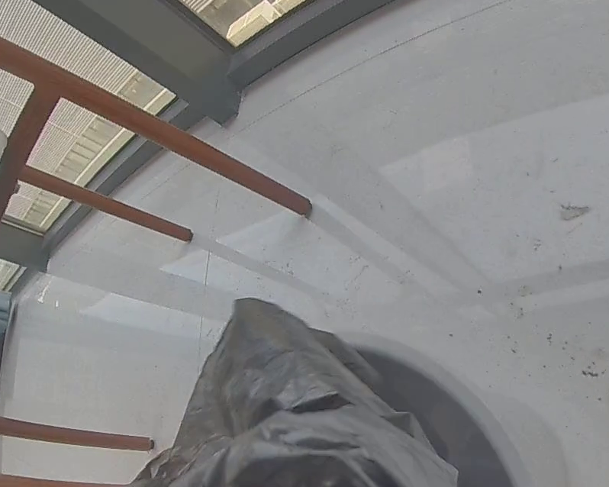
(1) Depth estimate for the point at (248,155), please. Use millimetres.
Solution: 818 mm.
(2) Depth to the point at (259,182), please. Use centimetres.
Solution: 55.9 cm.
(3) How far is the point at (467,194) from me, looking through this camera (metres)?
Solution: 0.446 m.
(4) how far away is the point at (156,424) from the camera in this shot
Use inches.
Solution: 29.3 in.
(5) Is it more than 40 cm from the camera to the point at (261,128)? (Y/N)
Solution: Y.
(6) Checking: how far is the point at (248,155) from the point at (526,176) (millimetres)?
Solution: 561 mm.
